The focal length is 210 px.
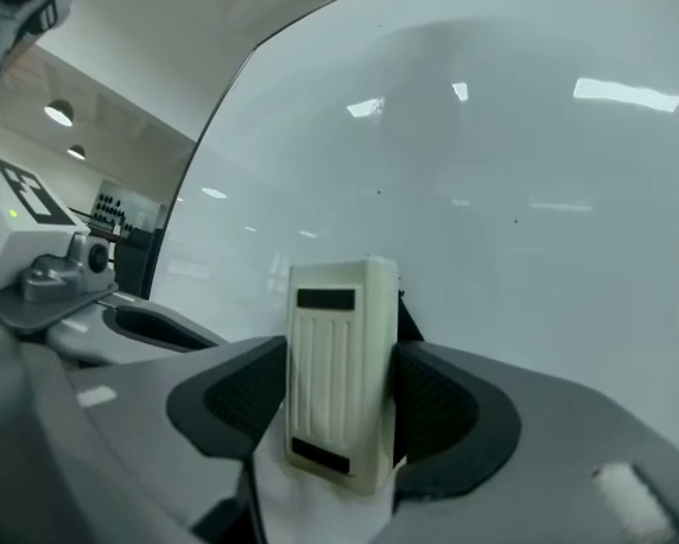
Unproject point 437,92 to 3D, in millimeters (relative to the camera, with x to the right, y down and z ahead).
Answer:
(90, -157, 135)

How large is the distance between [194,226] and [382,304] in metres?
0.364

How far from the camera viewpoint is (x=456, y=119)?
0.418ft

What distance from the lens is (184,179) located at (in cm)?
39.7

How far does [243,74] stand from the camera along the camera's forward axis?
0.368 meters

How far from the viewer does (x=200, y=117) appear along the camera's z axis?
1740 millimetres

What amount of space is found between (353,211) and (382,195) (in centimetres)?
2.7

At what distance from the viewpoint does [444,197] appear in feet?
0.433

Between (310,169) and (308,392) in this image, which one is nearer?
(308,392)

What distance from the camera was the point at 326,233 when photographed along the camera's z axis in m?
0.179

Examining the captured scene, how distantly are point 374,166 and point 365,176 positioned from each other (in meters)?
0.011

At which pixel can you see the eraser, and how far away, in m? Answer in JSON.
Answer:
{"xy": [340, 371], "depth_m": 0.090}

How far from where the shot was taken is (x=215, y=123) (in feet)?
1.226

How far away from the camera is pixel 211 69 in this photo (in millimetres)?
1437

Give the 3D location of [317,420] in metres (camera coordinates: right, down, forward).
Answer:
(-0.011, 0.074, 0.096)

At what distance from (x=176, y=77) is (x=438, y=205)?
285.0 centimetres

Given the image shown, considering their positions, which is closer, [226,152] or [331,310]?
[331,310]

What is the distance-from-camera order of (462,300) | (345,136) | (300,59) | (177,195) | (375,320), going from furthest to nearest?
(177,195)
(300,59)
(345,136)
(462,300)
(375,320)
